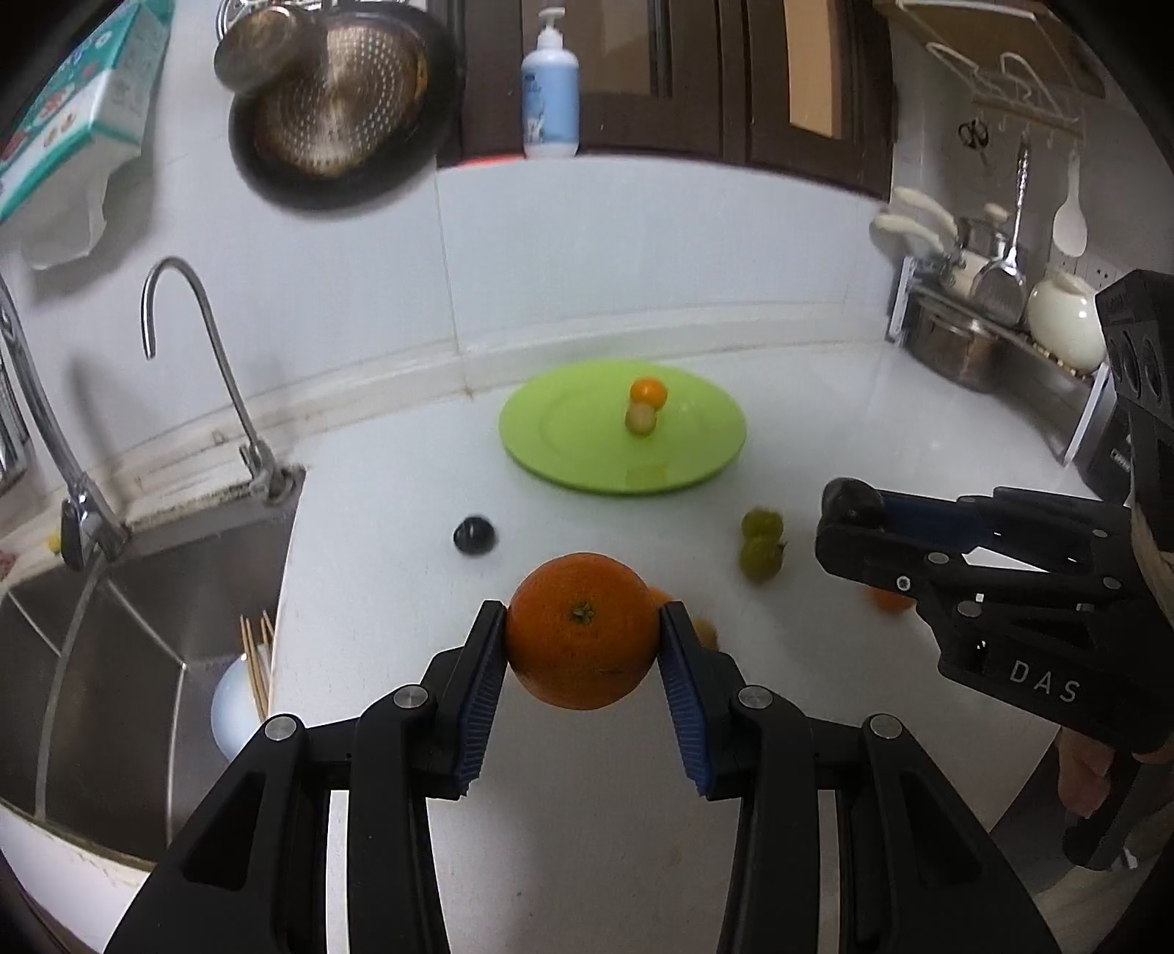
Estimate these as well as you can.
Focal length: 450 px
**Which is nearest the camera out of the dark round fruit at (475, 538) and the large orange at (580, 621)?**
the large orange

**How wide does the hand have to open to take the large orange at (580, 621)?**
37 mm

